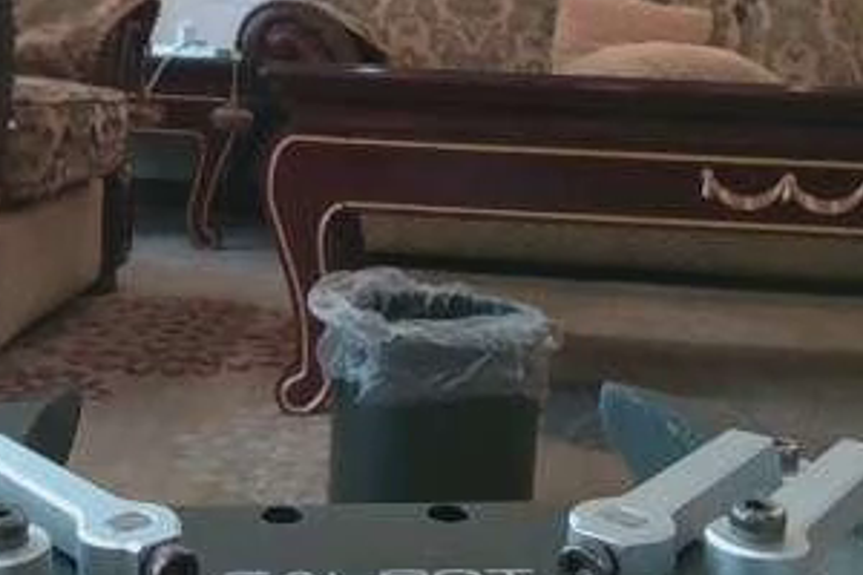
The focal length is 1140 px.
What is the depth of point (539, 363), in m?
1.115
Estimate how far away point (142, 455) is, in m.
1.469
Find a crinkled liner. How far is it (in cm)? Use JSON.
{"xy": [407, 340], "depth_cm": 108.6}
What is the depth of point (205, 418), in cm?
162.7
